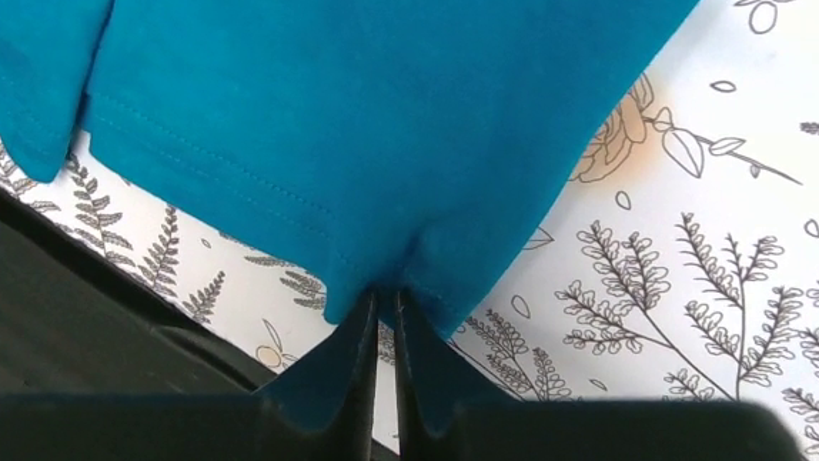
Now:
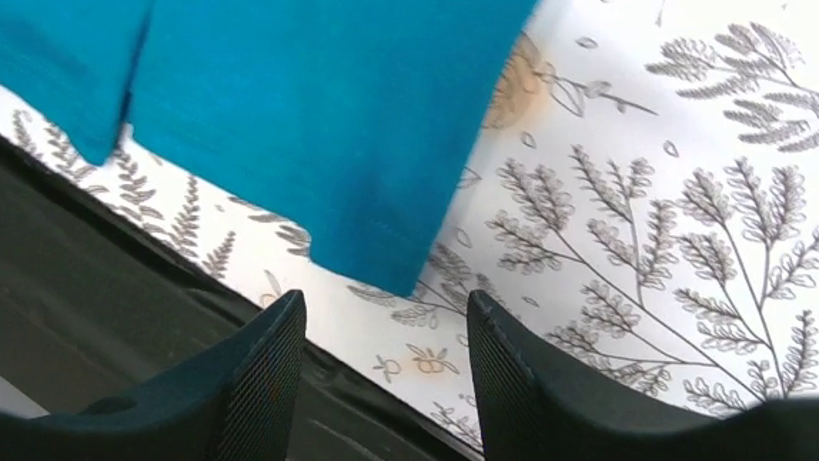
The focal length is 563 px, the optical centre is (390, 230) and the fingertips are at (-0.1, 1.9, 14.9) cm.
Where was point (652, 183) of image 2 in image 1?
[779, 266]
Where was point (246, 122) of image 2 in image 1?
[245, 146]
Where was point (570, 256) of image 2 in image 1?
[656, 339]
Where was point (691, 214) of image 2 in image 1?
out of view
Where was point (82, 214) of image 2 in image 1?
[27, 232]
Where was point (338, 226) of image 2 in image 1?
[364, 283]
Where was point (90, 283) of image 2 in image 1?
[39, 311]
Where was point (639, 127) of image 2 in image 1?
[776, 198]
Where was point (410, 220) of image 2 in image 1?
[457, 282]
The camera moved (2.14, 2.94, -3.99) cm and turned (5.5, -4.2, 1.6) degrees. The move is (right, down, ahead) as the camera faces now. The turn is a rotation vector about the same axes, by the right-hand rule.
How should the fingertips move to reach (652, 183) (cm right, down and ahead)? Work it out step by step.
Same point in image 1: (779, 266)
Lens distortion: small
With the camera's turn undone = (779, 266) rotated by (-5.5, 4.2, -1.6) degrees = (850, 312)
Parallax in x = 850 − 652 = 198 px
Pixels from centre = 850 − 390 = 460 px
Depth = (focal length × move right − pixels from centre × move ahead) / parallax = (563 × 2.14 − 460 × (-3.99)) / 198 = (1204.82 − (-1835.4)) / 198 = 3040.22 / 198 = 15.4 cm
Right of the camera = (x − centre x) × depth / focal length = (652 − 390) × 15.4 / 563 = 7.2 cm
Down from the camera = (y − centre y) × depth / focal length = (183 − 230) × 15.4 / 563 = -1.3 cm
From the fingertips = (right, down, depth) − fingertips = (7.2, -1.3, 15.4) − (-0.1, 1.9, 14.9) = (7.3, -3.2, 0.5) cm
Would closing now pinch that exact spot? no
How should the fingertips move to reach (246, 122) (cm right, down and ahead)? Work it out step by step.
Same point in image 1: (245, 146)
Lens distortion: small
With the camera's turn undone = (245, 146) rotated by (-5.5, 4.2, -1.6) degrees = (288, 205)
Parallax in y = 205 − 122 = 83 px
Pixels from centre = 205 − 230 = -25 px
Depth = (focal length × move down − pixels from centre × move ahead) / parallax = (563 × 2.94 − (-25) × (-3.99)) / 83 = (1655.22 − 99.75) / 83 = 1555.47 / 83 = 18.7 cm
Right of the camera = (x − centre x) × depth / focal length = (246 − 390) × 18.7 / 563 = -4.8 cm
Down from the camera = (y − centre y) × depth / focal length = (122 − 230) × 18.7 / 563 = -3.6 cm
From the fingertips = (right, down, depth) − fingertips = (-4.8, -3.6, 18.7) − (-0.1, 1.9, 14.9) = (-4.7, -5.5, 3.8) cm
Would closing now pinch that exact spot? no
